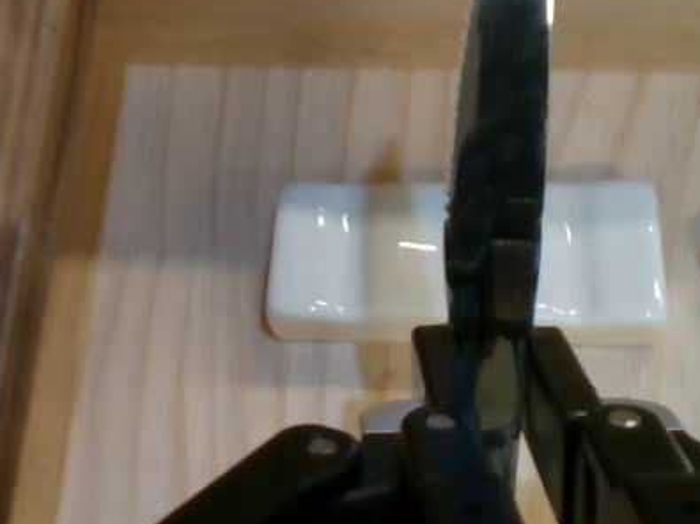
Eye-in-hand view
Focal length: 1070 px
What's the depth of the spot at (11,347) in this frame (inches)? 8.1
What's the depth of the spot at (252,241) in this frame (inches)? 12.8
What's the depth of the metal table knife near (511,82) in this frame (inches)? 6.0
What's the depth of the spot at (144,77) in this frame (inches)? 13.5
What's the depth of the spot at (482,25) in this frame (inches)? 6.0
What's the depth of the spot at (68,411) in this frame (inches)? 12.4
